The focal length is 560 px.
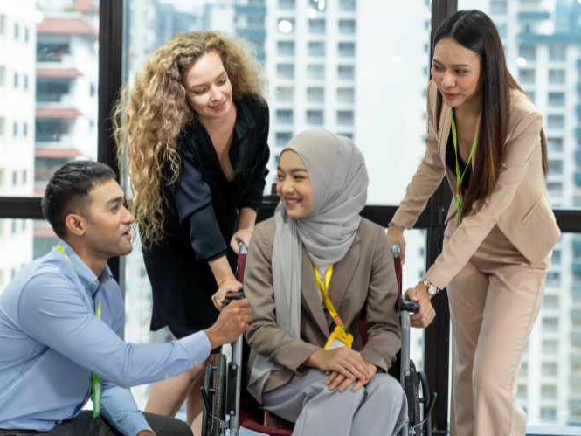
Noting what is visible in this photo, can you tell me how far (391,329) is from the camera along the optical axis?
200 cm

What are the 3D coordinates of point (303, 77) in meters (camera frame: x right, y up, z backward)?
(0.07, 0.72, -2.86)

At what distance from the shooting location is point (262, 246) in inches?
80.6

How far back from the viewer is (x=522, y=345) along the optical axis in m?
2.03

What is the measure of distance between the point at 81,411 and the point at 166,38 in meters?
1.85

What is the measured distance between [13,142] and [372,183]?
6.21ft

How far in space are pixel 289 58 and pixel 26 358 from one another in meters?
1.88

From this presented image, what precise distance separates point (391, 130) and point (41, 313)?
1.89 metres

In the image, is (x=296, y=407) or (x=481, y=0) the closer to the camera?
(x=296, y=407)

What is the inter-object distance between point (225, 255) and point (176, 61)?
777 mm

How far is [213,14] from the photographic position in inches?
111

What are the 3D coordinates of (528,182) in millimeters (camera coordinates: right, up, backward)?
(865, 130, -2033)

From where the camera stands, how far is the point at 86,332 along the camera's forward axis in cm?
165

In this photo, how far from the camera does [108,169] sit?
1.88m

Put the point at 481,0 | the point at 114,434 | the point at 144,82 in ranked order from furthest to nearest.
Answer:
1. the point at 481,0
2. the point at 144,82
3. the point at 114,434

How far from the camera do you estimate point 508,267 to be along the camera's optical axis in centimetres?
210

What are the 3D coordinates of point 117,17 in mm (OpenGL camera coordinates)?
(-869, 1009, -2795)

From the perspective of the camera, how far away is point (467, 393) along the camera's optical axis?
2.30 metres

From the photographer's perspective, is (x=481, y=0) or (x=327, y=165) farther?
(x=481, y=0)

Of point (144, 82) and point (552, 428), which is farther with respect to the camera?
point (552, 428)

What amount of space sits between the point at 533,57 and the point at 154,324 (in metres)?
2.25

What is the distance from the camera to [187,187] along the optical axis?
219 centimetres

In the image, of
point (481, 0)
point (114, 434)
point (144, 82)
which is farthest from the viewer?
point (481, 0)
